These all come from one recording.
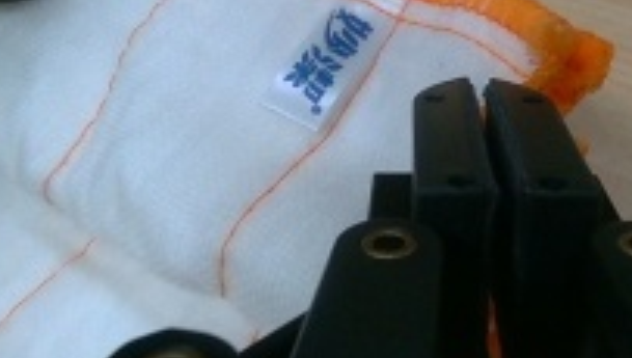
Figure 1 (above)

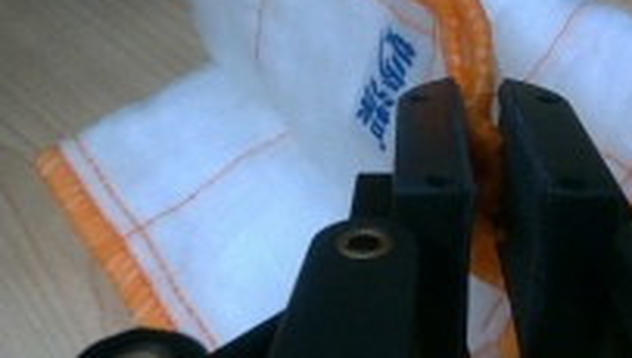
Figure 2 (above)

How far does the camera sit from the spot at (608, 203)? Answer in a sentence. It's 6.8 cm away.
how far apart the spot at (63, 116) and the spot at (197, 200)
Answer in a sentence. The distance is about 6.5 cm.
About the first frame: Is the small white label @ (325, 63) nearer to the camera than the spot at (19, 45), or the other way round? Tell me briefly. Going with the small white label @ (325, 63).
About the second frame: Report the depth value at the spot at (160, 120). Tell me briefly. Around 20.1 cm.
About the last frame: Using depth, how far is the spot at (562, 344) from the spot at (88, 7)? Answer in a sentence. The distance is about 21.9 cm.
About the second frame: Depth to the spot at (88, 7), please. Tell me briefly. 24.8 cm, roughly.
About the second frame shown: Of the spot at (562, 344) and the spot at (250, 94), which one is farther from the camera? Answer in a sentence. The spot at (250, 94) is further.
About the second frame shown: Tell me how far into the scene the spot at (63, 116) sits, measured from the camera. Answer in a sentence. It's 22.3 cm away.
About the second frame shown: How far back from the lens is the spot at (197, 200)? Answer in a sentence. The depth is 18.7 cm.
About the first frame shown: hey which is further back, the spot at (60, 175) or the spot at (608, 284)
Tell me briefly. Looks like the spot at (60, 175).
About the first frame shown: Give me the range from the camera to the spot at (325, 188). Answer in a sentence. That's 10.2 cm.
